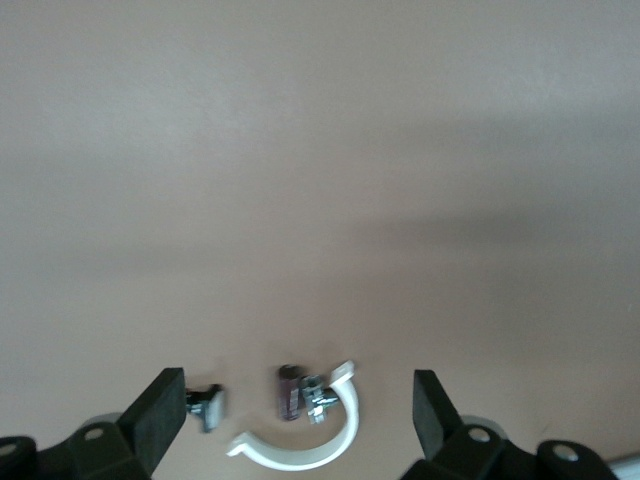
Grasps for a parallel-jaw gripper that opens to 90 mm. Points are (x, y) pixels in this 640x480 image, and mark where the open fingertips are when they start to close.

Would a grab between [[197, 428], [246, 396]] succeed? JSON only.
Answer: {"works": false, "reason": "slips"}

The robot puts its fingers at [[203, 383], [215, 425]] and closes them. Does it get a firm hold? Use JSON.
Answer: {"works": true}

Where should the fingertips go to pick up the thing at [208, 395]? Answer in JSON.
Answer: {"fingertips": [[189, 406], [230, 402]]}

